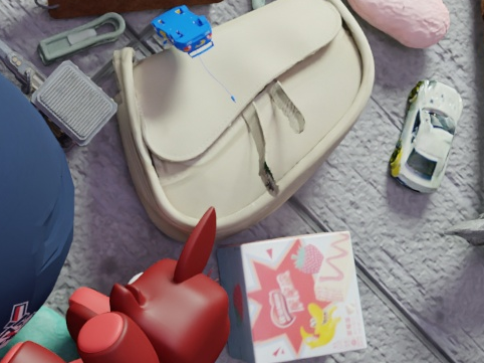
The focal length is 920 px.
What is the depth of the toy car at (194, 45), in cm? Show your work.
Opposite edges: (155, 33), (235, 96)
Actual span ≈ 8.1 cm
Span in the image = √((235 - 155)² + (96 - 33)²) = 102 px
Depth = focal length · actual span / span in the image = 920 · 8.1 / 102 = 73.1 cm
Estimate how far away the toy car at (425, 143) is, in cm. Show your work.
Opposite edges: (441, 82), (410, 189)
Actual span ≈ 10.0 cm
Span in the image = √((441 - 410)² + (189 - 82)²) = 111 px
Depth = focal length · actual span / span in the image = 920 · 10.0 / 111 = 82.9 cm
